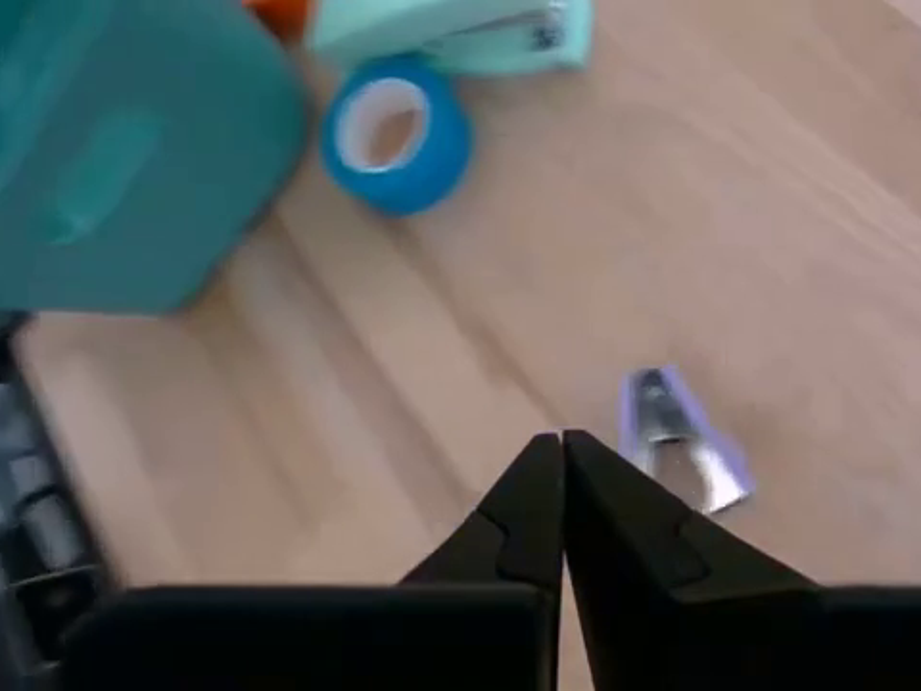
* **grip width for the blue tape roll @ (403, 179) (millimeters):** 65
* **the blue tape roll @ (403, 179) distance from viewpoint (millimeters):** 255
